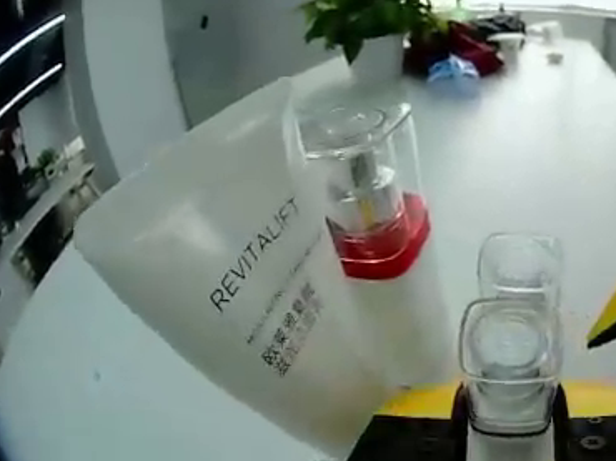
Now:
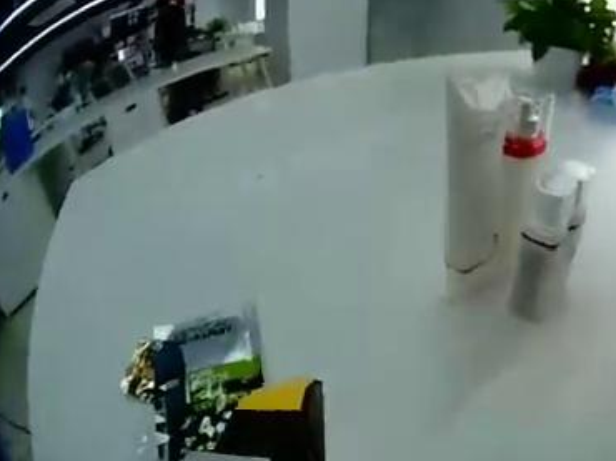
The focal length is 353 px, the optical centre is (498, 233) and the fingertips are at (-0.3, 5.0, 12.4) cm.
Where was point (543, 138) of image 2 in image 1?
[419, 214]
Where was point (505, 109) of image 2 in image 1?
[312, 175]
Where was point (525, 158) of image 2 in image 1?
[399, 276]
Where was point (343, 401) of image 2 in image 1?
out of view
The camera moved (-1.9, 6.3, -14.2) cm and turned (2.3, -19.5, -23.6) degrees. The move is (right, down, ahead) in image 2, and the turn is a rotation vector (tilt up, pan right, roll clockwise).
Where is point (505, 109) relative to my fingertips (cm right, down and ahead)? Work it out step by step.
Match in image 1: (312, 175)
Lens distortion: large, but it mostly cancels out here
With the camera's turn undone = (312, 175) rotated by (-2.3, 19.5, 23.6) degrees = (475, 155)
Parallax in y = 155 - 109 = 46 px
Pixels from centre = 155 - 233 = -78 px
Depth = (focal length * move down - pixels from centre * move ahead) / parallax = (353 * 6.3 - (-78) * (-14.2)) / 46 = (2223.9 - 1107.6) / 46 = 1116.3 / 46 = 24.3 cm
Right of the camera ≈ 0.5 cm
Down from the camera ≈ -9.0 cm
From the fingertips = (right, down, depth) - fingertips = (0.5, -9.0, 24.3) - (-0.3, 5.0, 12.4) = (0.8, -14.0, 11.9) cm
Between the fingers? no
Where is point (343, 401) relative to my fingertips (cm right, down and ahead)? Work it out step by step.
Match in image 1: out of view, so can't triangulate
Depth ≈ 20.8 cm
Right of the camera ≈ -10.8 cm
Down from the camera ≈ 11.7 cm
From the fingertips = (right, down, depth) - fingertips = (-10.8, 11.7, 20.8) - (-0.3, 5.0, 12.4) = (-10.5, 6.7, 8.4) cm
Between the fingers? no
